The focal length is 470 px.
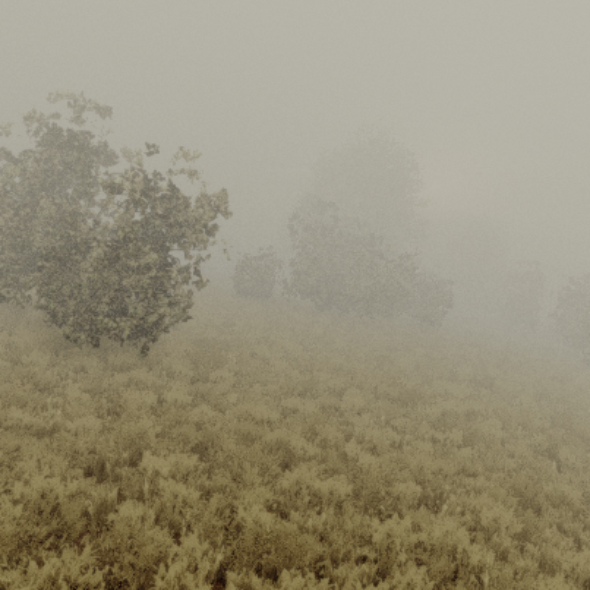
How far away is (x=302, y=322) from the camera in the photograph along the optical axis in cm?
2586

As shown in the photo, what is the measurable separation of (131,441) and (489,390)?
12.4m

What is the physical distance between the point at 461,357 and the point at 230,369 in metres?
12.8

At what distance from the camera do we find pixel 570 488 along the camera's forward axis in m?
8.02

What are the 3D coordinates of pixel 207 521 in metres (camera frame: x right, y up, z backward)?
(-0.99, -2.63, -6.00)

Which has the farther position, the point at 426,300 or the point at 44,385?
the point at 426,300

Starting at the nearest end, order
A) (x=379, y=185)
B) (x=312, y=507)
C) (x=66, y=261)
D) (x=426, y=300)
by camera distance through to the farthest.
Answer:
(x=312, y=507) < (x=66, y=261) < (x=426, y=300) < (x=379, y=185)

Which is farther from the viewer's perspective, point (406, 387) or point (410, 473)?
point (406, 387)

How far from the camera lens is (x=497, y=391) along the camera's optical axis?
52.8 ft

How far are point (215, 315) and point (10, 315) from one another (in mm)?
9340

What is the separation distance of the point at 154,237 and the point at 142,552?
8.65m

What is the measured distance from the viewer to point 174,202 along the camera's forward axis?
12911 mm

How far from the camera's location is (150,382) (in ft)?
35.1

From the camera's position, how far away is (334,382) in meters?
13.5

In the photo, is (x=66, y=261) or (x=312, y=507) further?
(x=66, y=261)

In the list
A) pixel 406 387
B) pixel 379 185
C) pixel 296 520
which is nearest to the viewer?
pixel 296 520

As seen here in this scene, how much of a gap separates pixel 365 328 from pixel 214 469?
19265mm

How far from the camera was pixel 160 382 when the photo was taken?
1120cm

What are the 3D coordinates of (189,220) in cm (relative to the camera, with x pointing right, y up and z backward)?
(-260, 193, -1192)
